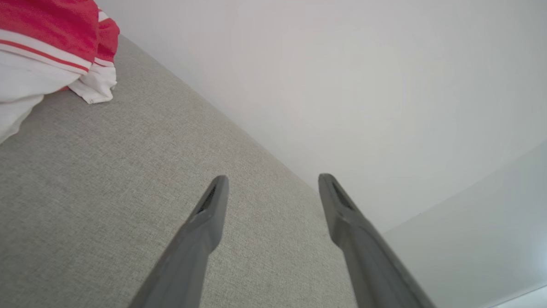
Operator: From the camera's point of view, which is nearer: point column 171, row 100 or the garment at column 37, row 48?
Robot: The garment at column 37, row 48
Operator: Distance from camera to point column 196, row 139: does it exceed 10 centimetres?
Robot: Yes
